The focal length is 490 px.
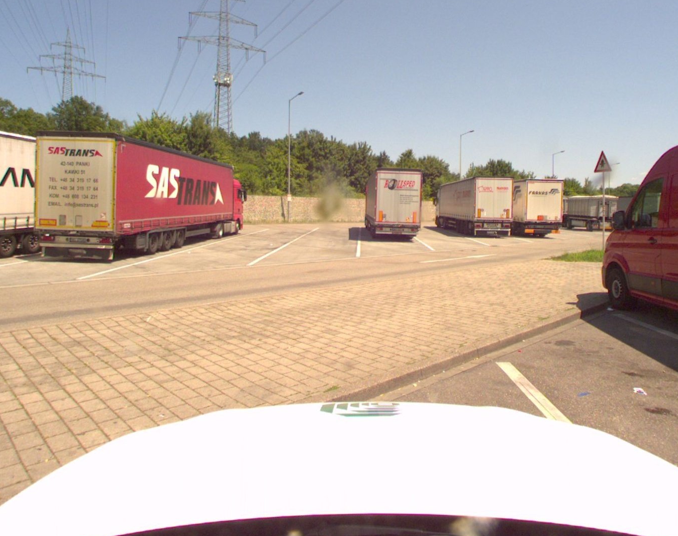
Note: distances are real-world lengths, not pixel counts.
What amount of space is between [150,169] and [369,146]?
155 ft

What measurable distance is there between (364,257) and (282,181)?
34.7m

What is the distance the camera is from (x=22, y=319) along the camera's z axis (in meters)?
7.36

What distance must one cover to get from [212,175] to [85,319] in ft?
61.6

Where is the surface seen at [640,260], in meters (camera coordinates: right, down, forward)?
(4.51, -0.12, 7.17)

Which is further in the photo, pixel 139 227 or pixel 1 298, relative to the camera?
pixel 139 227

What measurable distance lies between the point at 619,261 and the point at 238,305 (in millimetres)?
6144

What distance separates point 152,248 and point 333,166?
134 feet

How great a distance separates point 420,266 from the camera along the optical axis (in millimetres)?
14386

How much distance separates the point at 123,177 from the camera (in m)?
15.5

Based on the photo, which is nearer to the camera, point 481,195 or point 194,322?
point 194,322

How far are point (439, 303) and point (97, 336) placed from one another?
491cm

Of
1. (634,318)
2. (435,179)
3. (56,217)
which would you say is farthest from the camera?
(435,179)

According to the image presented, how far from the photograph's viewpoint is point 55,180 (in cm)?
1514

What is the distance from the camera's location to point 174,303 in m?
8.65

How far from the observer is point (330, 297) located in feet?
27.6

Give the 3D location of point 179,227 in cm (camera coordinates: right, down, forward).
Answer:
(-666, -171, 2059)

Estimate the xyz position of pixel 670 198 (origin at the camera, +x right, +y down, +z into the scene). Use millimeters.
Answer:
(4495, -934, 6415)

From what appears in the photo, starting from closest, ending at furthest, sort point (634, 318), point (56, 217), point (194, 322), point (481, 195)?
1. point (194, 322)
2. point (634, 318)
3. point (56, 217)
4. point (481, 195)

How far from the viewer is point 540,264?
13.7m

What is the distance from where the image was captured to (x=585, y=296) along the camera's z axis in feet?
28.3

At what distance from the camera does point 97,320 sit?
6700 millimetres

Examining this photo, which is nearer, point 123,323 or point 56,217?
point 123,323
